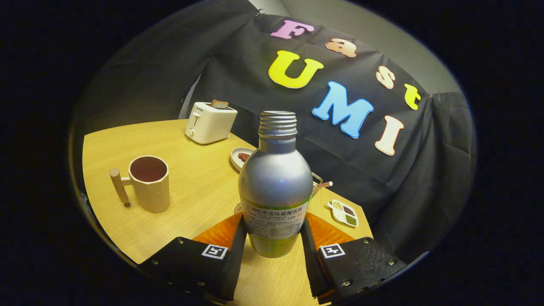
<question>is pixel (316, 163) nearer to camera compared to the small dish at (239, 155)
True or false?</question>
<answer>false</answer>
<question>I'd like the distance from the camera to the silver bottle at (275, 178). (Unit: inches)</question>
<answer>The depth is 3.4 in.</answer>
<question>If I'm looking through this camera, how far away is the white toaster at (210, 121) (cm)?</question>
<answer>Its depth is about 46.7 cm.</answer>
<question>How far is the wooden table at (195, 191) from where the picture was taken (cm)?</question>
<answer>29.5 cm or so.</answer>
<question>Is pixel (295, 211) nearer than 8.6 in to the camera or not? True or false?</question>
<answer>true</answer>
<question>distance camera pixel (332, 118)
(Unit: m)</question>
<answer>Somewhere near 0.699 m.</answer>
